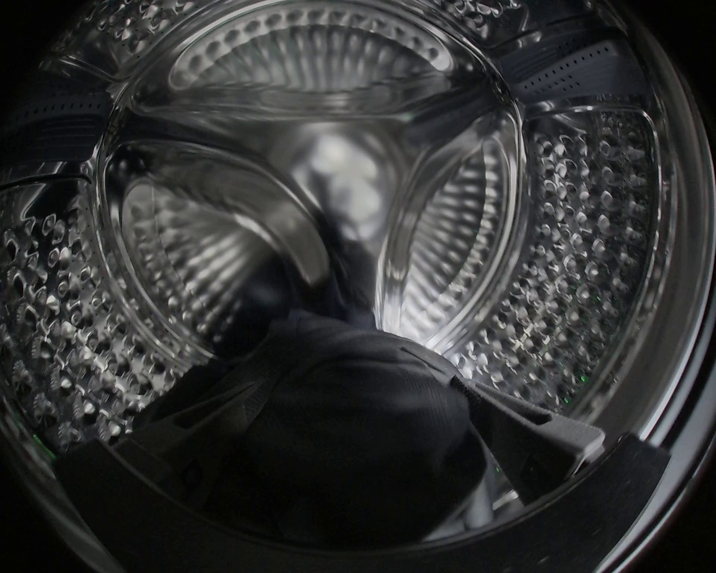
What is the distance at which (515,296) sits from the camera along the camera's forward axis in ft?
0.719

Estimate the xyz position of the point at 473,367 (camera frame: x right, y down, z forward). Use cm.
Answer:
(15.6, 11.1, 22.7)

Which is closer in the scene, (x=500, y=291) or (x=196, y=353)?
(x=196, y=353)

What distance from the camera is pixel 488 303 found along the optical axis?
24.5 centimetres

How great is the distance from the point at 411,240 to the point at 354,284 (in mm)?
69

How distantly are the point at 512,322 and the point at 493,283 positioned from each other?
6.2 centimetres

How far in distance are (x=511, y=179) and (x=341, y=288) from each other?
0.261 meters

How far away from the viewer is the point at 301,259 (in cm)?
15.7

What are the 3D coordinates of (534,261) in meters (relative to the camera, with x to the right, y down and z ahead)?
(0.232, -0.032, 0.198)

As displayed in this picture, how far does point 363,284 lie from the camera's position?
0.169 meters

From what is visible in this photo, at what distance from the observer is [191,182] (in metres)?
0.117

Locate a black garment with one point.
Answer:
[349, 462]

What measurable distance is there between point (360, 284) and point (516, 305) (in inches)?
8.59

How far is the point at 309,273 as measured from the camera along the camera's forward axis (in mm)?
159

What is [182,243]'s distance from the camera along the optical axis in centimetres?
13.7

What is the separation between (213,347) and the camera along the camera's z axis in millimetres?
173
